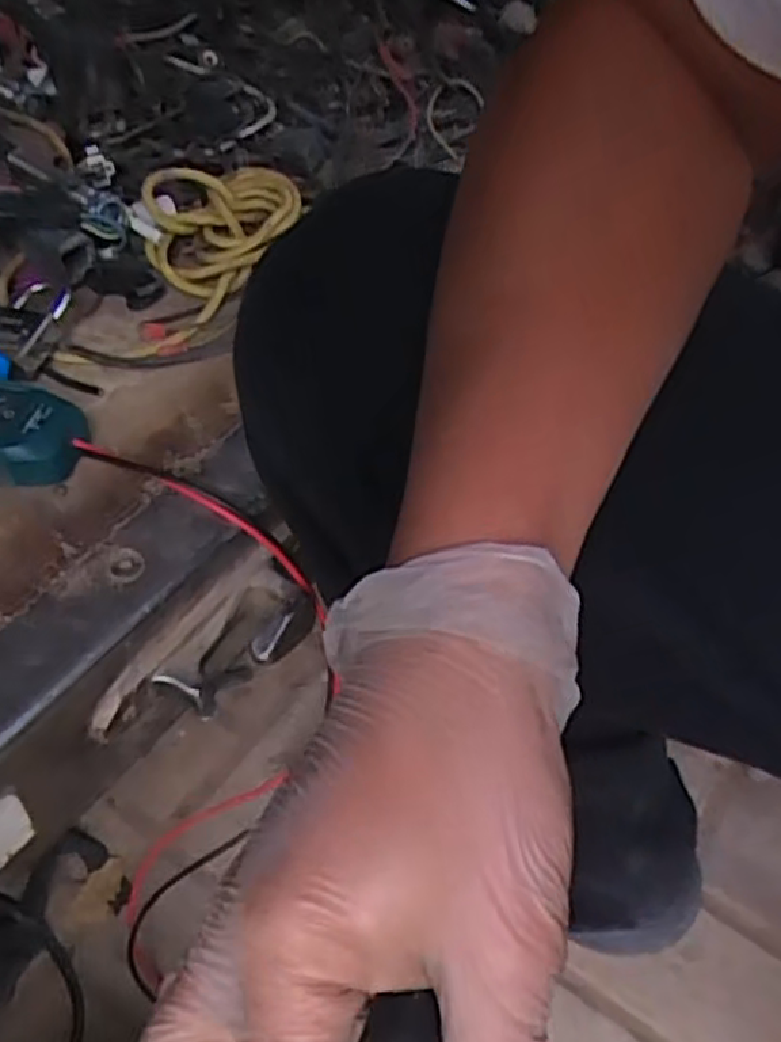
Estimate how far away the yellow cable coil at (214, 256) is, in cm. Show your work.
Opposite edges: (143, 201), (303, 201)
Actual span: about 10.3 cm
Apparent span = 303 - 143 = 160 px
Focal length: about 930 px
Depth = focal length * actual span / apparent span = 930 * 10.3 / 160 = 59.9 cm
